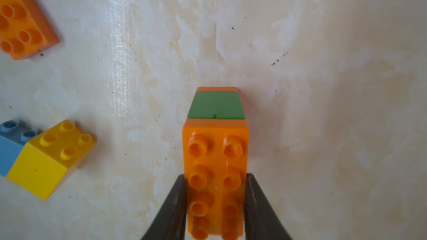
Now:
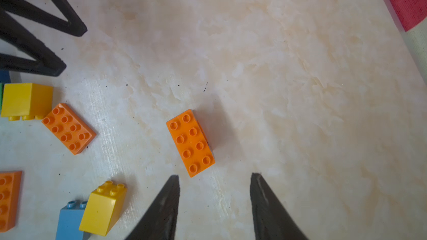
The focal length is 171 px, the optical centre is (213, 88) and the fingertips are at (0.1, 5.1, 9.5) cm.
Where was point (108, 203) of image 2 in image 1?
[55, 167]
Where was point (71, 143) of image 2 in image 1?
[5, 38]
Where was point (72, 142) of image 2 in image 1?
[7, 39]
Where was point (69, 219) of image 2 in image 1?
[1, 148]
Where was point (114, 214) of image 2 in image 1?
[64, 177]
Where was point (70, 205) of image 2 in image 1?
[4, 129]
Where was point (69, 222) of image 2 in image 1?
[1, 151]
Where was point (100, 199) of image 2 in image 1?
[43, 157]
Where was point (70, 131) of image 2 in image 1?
[3, 15]
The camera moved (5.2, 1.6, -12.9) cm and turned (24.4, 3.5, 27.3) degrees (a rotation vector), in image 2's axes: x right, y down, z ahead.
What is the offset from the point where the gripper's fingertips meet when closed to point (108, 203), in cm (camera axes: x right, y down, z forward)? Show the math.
Same point in image 1: (55, 167)
Lens distortion: small
Without the rotation = (55, 167) rotated by (-24.4, -3.5, -27.3) degrees = (48, 430)
Disparity in y = 430 - 203 = 227 px
Pixels from centre = 430 - 88 = 342 px
Depth = (focal length * move down - pixels from centre * move ahead) / disparity = (171 * 1.6 - 342 * (-12.9)) / 227 = (273.6 - (-4411.8)) / 227 = 4685.4 / 227 = 20.6 cm
Right of the camera: about -12.7 cm
Down from the camera: about 13.1 cm
Offset = (right, down, depth) - fingertips = (-12.7, 13.1, 20.6) - (0.1, 5.1, 9.5) = (-12.8, 8.0, 11.1) cm
Between the fingers? no
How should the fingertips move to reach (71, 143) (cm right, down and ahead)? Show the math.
Same point in image 1: (5, 38)
Lens distortion: small
Without the rotation = (5, 38) rotated by (-24.4, -3.5, -27.3) degrees = (-28, 232)
Disparity in x = -28 - 71 = -99 px
Pixels from centre = -28 - 213 = -241 px
Depth = (focal length * move right - pixels from centre * move ahead) / disparity = (171 * 5.2 - (-241) * (-12.9)) / (-99) = (889.2 - 3108.9) / (-99) = -2219.7 / (-99) = 22.4 cm
Right of the camera: about -18.7 cm
Down from the camera: about 6.8 cm
Offset = (right, down, depth) - fingertips = (-18.7, 6.8, 22.4) - (0.1, 5.1, 9.5) = (-18.8, 1.7, 12.9) cm
Between the fingers? no
